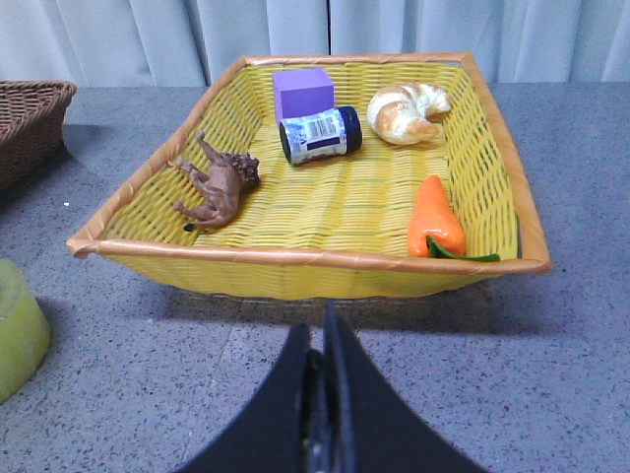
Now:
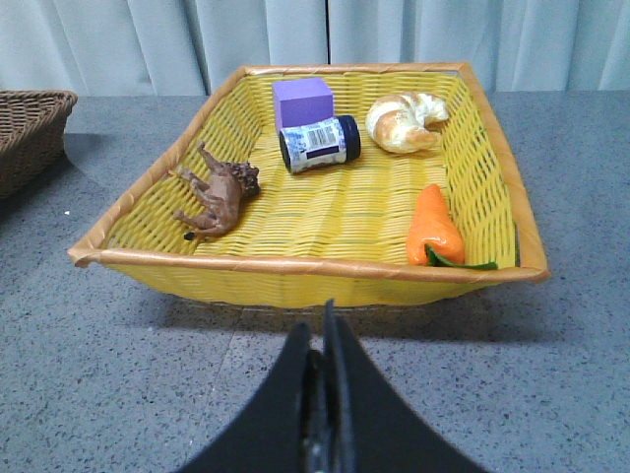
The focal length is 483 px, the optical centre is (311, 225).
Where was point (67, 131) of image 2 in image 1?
[66, 122]
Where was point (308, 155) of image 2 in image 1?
[309, 146]
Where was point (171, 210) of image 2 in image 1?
[171, 201]
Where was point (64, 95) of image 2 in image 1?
[63, 85]
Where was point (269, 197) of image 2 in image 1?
[269, 189]
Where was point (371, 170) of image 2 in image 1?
[372, 162]
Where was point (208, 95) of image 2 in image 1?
[207, 85]
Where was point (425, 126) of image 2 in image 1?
[427, 117]
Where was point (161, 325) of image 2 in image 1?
[161, 317]
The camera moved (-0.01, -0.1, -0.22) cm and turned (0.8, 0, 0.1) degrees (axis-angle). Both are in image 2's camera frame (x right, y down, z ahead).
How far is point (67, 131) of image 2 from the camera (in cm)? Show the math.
In image 1: (66, 122)
Lens distortion: small
With the camera's turn undone = (66, 122) rotated by (-0.8, 0, -0.1) degrees = (67, 129)
Shift in y = 129 − 131 = -2 px, too small to triangulate
Depth by eye ≈ 67.4 cm
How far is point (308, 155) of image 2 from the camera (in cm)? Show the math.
In image 1: (309, 146)
Lens distortion: small
With the camera's turn undone = (309, 146) rotated by (-0.8, 0, -0.1) degrees = (309, 153)
Shift in y = 153 − 155 = -2 px, too small to triangulate
Depth by eye ≈ 48.8 cm
